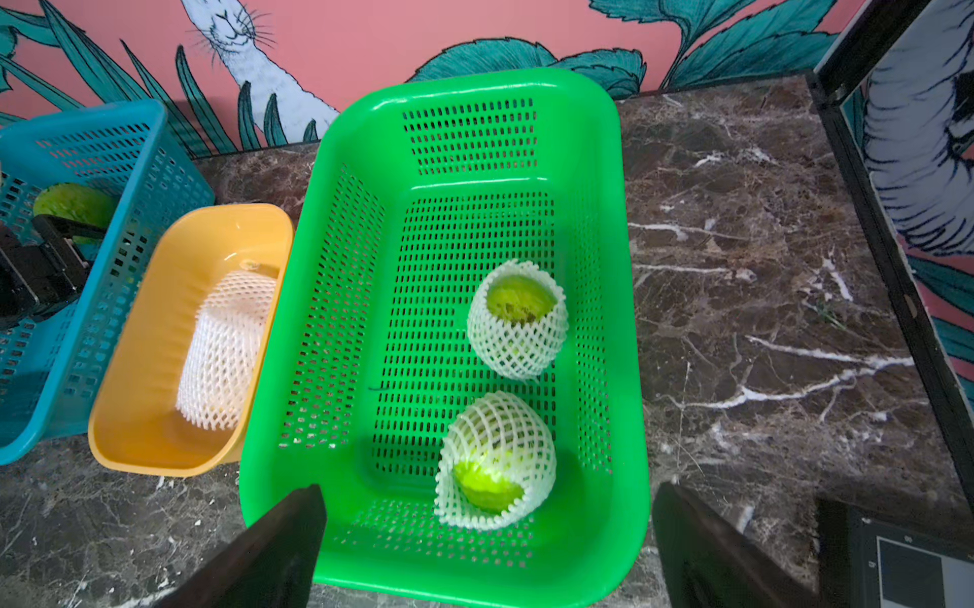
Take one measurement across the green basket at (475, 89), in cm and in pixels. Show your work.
Actual size ≈ 26.3 cm
Opposite edges: (270, 338), (636, 338)
Apparent size = 636 - 270 = 366 px
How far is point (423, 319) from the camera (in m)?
0.347
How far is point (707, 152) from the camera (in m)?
0.359
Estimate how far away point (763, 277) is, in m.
0.311
